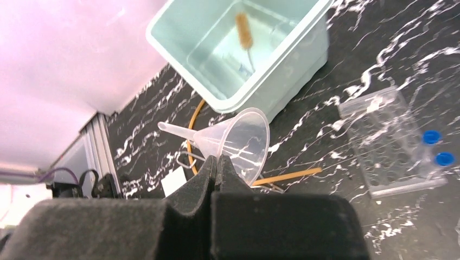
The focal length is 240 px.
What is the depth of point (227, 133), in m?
0.158
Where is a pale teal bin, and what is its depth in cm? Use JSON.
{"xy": [192, 34], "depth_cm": 50.2}
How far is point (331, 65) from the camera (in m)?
0.401
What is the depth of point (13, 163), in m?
0.700
